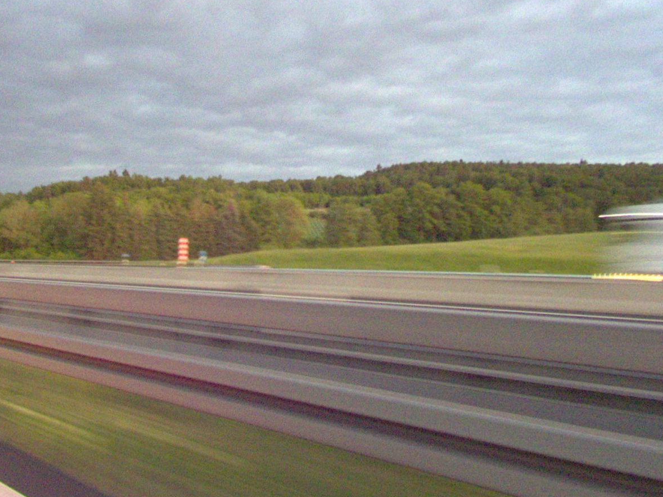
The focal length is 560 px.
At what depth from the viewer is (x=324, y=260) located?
7238cm

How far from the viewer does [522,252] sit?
231ft

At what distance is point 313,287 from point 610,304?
9.83 metres

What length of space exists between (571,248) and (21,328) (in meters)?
69.6

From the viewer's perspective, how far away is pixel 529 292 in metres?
17.8

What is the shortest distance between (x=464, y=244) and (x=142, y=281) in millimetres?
62283

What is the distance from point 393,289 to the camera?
20143 millimetres

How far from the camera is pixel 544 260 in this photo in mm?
60897

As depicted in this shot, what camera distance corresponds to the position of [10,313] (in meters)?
10.4

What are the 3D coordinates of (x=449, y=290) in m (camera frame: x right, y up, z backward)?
(3.76, -1.33, -19.08)

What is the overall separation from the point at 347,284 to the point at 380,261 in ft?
156

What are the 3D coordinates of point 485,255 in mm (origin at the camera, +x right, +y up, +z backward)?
(16512, -716, -64548)

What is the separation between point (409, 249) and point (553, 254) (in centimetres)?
1966

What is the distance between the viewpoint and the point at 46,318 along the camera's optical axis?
9.59m

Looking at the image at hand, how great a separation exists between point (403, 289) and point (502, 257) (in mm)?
46105

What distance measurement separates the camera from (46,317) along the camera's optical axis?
9594mm

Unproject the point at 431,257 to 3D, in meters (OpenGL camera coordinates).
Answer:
(11.18, -0.93, -66.75)

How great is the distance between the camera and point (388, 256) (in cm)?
6947
